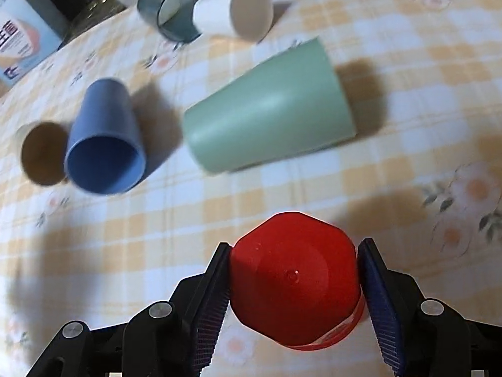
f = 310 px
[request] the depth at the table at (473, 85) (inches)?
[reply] 8.7
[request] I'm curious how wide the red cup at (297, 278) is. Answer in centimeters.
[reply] 4.4
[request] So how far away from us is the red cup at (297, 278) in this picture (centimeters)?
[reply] 9.5
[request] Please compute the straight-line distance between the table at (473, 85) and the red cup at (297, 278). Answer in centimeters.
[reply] 22.6
